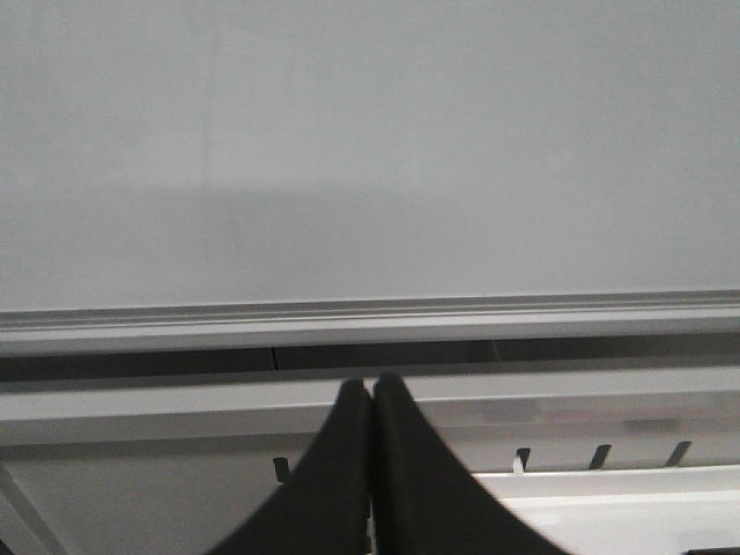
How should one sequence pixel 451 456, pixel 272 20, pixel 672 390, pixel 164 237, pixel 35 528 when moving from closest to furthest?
1. pixel 451 456
2. pixel 272 20
3. pixel 164 237
4. pixel 672 390
5. pixel 35 528

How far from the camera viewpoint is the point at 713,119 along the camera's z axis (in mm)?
180

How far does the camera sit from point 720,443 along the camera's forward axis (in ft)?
0.98

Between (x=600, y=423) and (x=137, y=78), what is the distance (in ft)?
0.85

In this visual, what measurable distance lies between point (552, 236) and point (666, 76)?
6.2 cm

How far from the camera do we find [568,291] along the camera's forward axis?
0.22m

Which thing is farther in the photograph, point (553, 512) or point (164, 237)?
point (553, 512)

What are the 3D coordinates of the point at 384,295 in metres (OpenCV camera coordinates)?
(0.004, 0.012, 0.217)

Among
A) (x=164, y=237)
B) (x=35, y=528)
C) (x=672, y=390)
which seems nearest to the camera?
(x=164, y=237)

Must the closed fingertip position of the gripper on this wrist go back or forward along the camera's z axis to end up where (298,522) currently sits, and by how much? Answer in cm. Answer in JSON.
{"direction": "back", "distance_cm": 5.0}

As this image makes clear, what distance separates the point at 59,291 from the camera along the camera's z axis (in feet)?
0.69

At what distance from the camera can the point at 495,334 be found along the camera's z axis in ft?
0.76

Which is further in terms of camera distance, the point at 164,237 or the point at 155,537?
the point at 155,537

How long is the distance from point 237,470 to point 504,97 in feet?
0.75

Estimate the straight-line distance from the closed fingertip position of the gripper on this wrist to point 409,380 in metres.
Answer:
0.14

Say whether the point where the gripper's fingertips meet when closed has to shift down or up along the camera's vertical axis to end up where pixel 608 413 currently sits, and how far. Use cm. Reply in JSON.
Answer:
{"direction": "down", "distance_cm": 3.9}

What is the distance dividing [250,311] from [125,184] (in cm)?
6.5

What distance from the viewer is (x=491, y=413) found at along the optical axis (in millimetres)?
275

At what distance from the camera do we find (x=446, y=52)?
0.16 metres

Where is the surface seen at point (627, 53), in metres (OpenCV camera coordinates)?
(0.073, -0.061, 0.166)

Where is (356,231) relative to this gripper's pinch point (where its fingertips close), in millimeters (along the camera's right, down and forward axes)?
(-7, -44, 84)

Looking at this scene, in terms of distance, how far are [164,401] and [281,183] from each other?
12.6cm

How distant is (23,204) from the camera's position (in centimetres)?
18.8

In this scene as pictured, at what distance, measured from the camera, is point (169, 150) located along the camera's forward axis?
0.587ft

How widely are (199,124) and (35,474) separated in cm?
21.9

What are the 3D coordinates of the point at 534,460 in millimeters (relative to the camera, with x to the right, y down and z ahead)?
(84, 102, 297)

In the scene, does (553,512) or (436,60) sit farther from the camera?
(553,512)
